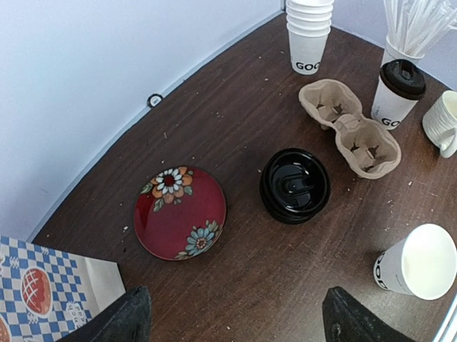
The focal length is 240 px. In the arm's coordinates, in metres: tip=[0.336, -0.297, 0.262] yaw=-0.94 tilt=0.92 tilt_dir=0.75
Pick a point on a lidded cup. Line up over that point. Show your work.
Lidded cup: at (396, 93)
Where the gripper would land: (263, 296)
Error right in the picture ≈ 0.235 m
Error up in the picture ≈ 0.268 m
Picture right, in the arm's axes = (cos(yaw), sin(yaw)) = (cos(-0.94), sin(-0.94)) = (0.590, -0.808)
Picture up, in the arm's axes = (-sin(yaw), cos(yaw)) = (0.808, 0.590)
Move = error right * picture right + error up * picture up = 0.235 * (0.590, -0.808) + 0.268 * (0.808, 0.590) = (0.355, -0.032) m
New position = tip + move = (0.336, -0.297) + (0.355, -0.032) = (0.691, -0.329) m
Distance to move = sqrt(0.355^2 + (-0.032)^2) = 0.356 m
Already lined up (within 0.02 m)? 0.356 >= 0.02, so no
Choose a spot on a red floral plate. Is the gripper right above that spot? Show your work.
Red floral plate: at (180, 212)
Where the gripper would land: (263, 296)
Error right in the picture ≈ -0.128 m
Error up in the picture ≈ 0.130 m
Picture right, in the arm's axes = (cos(yaw), sin(yaw)) = (cos(-0.94), sin(-0.94)) = (0.590, -0.808)
Picture up, in the arm's axes = (-sin(yaw), cos(yaw)) = (0.808, 0.590)
Move = error right * picture right + error up * picture up = -0.128 * (0.590, -0.808) + 0.130 * (0.808, 0.590) = (0.030, 0.180) m
New position = tip + move = (0.336, -0.297) + (0.030, 0.180) = (0.366, -0.117) m
Distance to move = sqrt(0.030^2 + 0.180^2) = 0.182 m
Lined up (within 0.02 m)? 0.182 >= 0.02, so no
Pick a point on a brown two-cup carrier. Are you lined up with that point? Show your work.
Brown two-cup carrier: at (350, 128)
Where the gripper would land: (263, 296)
Error right in the picture ≈ 0.158 m
Error up in the picture ≈ 0.245 m
Picture right, in the arm's axes = (cos(yaw), sin(yaw)) = (cos(-0.94), sin(-0.94)) = (0.590, -0.808)
Picture up, in the arm's axes = (-sin(yaw), cos(yaw)) = (0.808, 0.590)
Move = error right * picture right + error up * picture up = 0.158 * (0.590, -0.808) + 0.245 * (0.808, 0.590) = (0.291, 0.017) m
New position = tip + move = (0.336, -0.297) + (0.291, 0.017) = (0.627, -0.280) m
Distance to move = sqrt(0.291^2 + 0.017^2) = 0.291 m
Lined up (within 0.02 m)? 0.291 >= 0.02, so no
